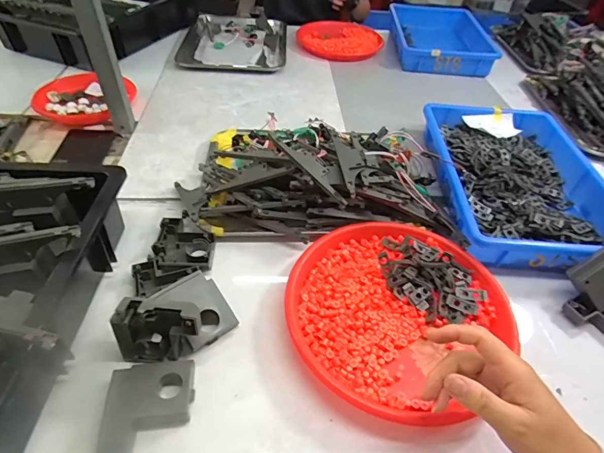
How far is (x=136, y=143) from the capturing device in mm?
693

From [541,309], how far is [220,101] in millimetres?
694

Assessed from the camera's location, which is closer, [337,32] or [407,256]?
[407,256]

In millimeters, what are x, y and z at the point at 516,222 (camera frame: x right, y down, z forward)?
(320, -5, 568)

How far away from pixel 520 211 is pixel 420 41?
0.85 meters

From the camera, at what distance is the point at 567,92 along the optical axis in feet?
2.77

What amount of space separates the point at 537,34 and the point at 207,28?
0.95 m

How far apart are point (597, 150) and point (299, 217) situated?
2.111 ft

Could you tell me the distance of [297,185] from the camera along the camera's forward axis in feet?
1.68

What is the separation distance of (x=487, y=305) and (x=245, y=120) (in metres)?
0.55

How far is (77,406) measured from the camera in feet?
1.21

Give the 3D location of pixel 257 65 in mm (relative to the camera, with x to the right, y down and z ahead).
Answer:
(-109, -396, 940)

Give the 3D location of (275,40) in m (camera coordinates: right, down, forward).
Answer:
(-0.074, -0.527, 1.077)

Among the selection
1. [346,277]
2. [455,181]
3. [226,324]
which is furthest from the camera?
[455,181]

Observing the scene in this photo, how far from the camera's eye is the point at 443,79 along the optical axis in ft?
3.23

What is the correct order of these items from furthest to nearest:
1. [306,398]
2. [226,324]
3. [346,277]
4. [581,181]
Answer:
[581,181], [346,277], [226,324], [306,398]

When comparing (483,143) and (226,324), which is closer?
(226,324)

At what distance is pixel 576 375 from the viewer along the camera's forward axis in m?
0.42

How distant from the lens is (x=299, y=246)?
20.78 inches

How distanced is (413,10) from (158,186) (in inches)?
41.62

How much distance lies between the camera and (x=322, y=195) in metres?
0.52

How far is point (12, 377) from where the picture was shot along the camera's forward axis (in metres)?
0.37

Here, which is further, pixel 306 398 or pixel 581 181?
pixel 581 181
